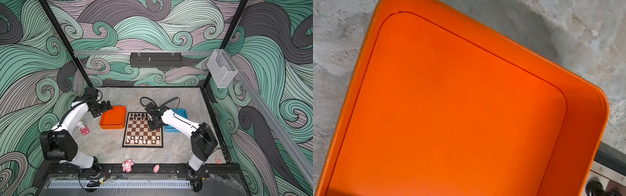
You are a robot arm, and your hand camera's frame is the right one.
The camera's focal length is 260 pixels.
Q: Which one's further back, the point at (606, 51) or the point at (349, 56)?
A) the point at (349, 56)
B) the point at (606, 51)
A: B) the point at (606, 51)
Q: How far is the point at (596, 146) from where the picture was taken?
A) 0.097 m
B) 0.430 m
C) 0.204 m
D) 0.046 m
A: C) 0.204 m
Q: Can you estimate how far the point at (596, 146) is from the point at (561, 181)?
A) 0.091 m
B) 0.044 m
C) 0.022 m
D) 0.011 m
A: B) 0.044 m
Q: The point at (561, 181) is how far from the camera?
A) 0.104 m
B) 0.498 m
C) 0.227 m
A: C) 0.227 m
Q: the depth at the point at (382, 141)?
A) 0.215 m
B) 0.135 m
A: A) 0.215 m
